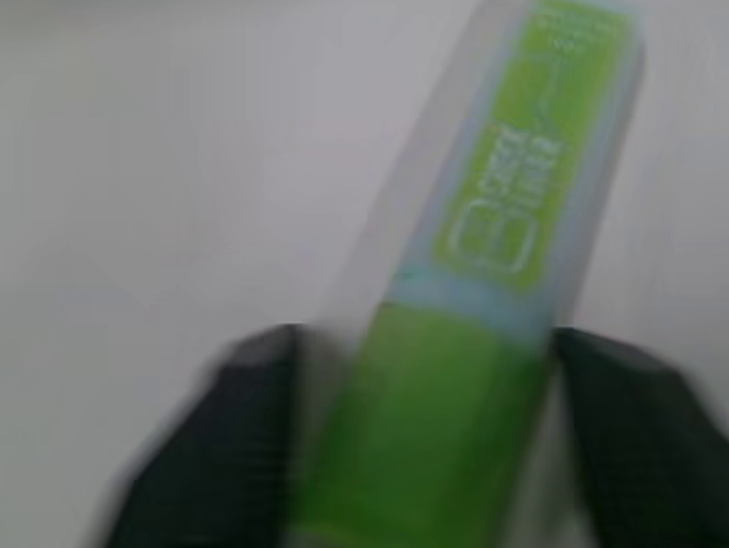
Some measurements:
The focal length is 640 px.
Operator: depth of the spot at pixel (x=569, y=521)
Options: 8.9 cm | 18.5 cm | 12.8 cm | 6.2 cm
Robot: 8.9 cm
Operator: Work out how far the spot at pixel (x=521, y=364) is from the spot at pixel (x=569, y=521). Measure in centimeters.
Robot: 2.3 cm
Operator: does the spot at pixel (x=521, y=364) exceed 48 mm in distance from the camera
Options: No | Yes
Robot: Yes
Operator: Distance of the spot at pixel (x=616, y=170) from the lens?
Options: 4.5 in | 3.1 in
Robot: 4.5 in
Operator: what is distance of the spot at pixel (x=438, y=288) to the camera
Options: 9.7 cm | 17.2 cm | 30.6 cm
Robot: 9.7 cm
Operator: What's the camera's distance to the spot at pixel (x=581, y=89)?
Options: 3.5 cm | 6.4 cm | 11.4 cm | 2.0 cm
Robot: 11.4 cm
